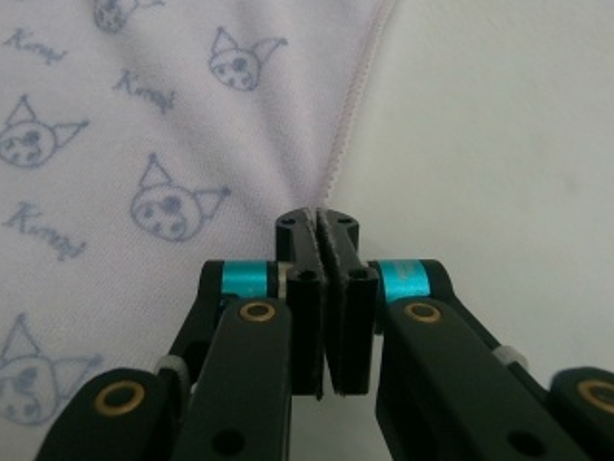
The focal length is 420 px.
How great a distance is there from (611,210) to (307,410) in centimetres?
10.1

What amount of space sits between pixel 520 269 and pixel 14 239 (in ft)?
0.483

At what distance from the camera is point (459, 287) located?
114 millimetres

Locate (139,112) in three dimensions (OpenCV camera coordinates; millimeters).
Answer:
(-57, -40, 137)

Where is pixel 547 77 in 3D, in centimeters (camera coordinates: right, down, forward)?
(7.8, -5.0, 14.2)

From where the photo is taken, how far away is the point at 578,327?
110 millimetres

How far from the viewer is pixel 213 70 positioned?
14.3 centimetres

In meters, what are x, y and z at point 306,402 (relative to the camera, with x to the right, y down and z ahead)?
(0.000, 0.037, 0.090)

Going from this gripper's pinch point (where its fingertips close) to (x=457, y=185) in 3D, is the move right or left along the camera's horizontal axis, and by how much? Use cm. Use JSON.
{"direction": "right", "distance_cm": 4.5}

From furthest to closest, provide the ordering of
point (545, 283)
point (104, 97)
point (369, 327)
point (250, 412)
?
point (104, 97), point (545, 283), point (369, 327), point (250, 412)

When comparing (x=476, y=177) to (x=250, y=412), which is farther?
(x=476, y=177)

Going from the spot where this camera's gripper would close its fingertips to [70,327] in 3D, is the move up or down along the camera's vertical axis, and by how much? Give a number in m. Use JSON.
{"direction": "down", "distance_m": 0.018}

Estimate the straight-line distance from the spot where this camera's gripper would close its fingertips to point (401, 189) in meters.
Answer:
0.036

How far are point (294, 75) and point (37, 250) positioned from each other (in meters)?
0.100

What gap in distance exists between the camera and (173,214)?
0.126 metres

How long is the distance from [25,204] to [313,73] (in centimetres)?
10.3

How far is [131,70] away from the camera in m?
0.143

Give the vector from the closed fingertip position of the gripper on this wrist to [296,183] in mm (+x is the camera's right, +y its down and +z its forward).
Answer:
(-2, -20, 12)

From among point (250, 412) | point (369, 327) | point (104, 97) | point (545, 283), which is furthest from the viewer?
point (104, 97)

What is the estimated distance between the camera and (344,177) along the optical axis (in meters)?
0.127

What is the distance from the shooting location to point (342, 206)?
0.404 feet

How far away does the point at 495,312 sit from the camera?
111 mm

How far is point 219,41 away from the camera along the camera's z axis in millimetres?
149

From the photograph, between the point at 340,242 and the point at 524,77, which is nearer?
the point at 340,242

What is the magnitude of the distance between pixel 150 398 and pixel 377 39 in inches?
5.45

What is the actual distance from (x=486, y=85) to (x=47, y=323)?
149 millimetres

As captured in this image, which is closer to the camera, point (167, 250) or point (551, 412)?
point (551, 412)
